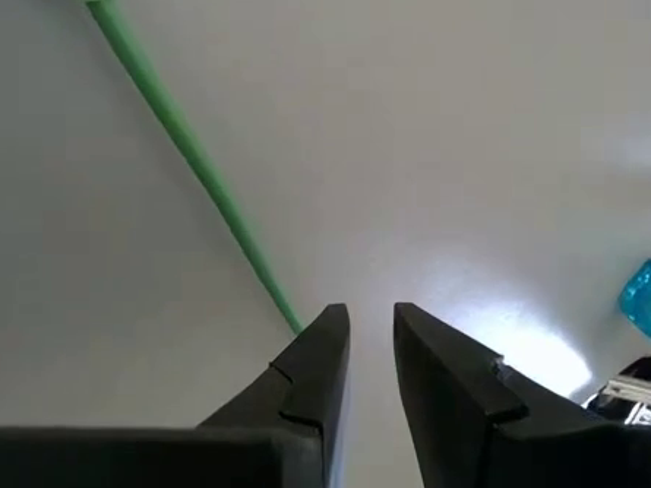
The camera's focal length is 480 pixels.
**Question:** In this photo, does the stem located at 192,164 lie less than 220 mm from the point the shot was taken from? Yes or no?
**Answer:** yes

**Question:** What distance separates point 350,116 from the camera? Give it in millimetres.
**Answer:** about 142 mm

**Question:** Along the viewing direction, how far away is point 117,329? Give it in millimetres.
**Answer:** about 125 mm

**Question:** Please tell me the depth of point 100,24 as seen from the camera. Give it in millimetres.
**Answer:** about 90 mm

